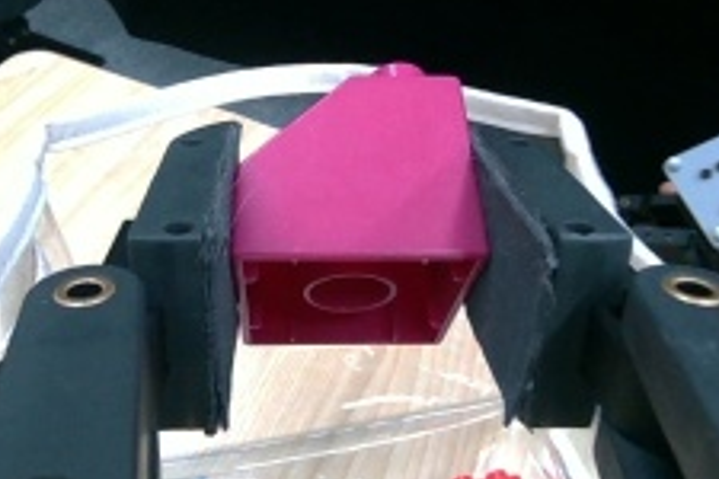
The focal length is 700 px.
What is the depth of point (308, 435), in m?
0.344
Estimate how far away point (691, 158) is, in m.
0.314
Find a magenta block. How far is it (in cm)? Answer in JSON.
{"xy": [362, 212], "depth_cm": 10.8}
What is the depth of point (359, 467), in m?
0.334
